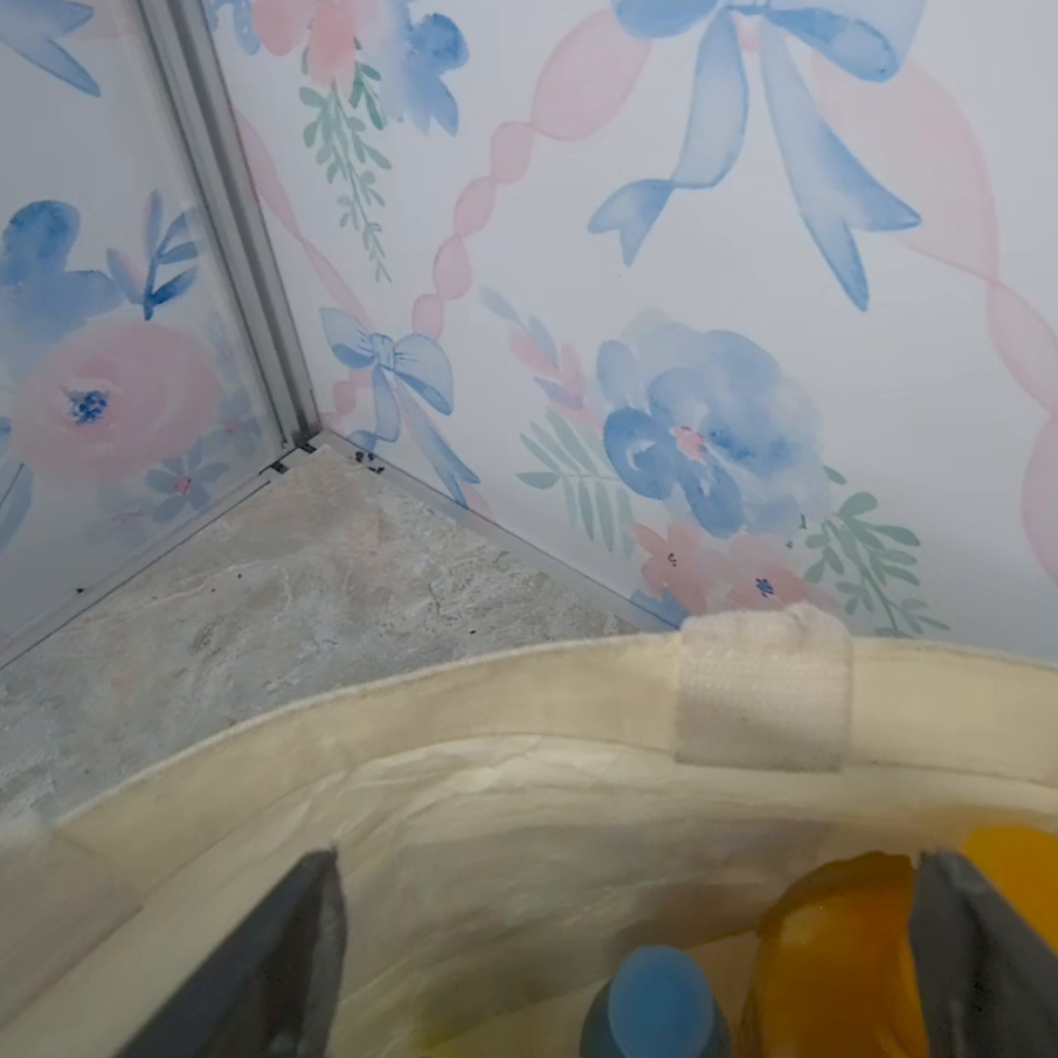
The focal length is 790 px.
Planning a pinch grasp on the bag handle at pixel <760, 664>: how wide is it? A grasp on the bag handle at pixel <760, 664> requires a jaw opening of about 3.9 cm.
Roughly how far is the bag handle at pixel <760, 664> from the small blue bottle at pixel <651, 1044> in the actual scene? Measured in 3D, the distance from the bag handle at pixel <760, 664> to the small blue bottle at pixel <651, 1044> is 13.4 cm.
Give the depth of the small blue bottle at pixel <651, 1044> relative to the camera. The camera is separated from the small blue bottle at pixel <651, 1044> by 23.2 cm.
